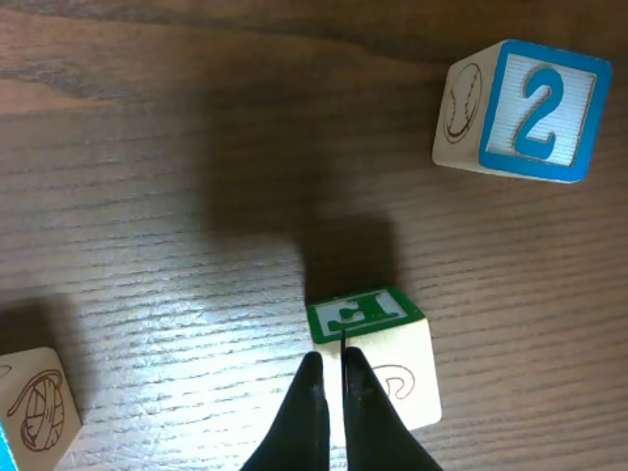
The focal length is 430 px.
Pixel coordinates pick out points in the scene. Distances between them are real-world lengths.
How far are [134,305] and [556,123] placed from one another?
0.124m

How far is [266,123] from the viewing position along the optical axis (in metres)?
0.121

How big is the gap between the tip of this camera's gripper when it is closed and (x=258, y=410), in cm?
5.2

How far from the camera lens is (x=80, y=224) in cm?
12.1

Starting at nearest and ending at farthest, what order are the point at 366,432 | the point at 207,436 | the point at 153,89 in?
the point at 366,432
the point at 153,89
the point at 207,436

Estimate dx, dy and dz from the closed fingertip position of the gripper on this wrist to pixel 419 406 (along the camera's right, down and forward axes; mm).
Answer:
(25, 10, 15)

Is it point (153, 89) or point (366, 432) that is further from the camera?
point (153, 89)

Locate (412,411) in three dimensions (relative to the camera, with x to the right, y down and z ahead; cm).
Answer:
(2.6, 4.6, 11.0)

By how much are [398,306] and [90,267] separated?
3.48 inches

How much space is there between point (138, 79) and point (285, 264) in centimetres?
6.6

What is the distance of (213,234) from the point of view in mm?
126

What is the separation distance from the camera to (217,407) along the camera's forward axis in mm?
136

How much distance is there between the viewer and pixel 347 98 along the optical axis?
4.83 inches

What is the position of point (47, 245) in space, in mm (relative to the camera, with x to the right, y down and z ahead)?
(-75, 3, 121)

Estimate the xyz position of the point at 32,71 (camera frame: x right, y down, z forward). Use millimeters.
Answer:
(-74, -43, 113)

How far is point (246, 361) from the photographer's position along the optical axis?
0.440 feet

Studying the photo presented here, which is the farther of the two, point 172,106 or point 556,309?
point 556,309

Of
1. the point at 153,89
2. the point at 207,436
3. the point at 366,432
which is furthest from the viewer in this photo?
the point at 207,436

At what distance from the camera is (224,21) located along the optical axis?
115 mm

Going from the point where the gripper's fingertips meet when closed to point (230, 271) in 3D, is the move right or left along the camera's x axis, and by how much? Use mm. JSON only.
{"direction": "left", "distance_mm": 27}

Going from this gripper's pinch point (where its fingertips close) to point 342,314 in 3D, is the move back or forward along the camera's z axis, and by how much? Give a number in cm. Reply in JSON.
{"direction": "forward", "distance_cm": 2.3}

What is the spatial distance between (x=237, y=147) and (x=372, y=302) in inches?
2.33

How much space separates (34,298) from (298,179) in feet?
0.275

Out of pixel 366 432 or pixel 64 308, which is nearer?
pixel 366 432

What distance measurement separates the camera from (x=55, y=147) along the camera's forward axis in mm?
117

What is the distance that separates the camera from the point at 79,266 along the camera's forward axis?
123 millimetres
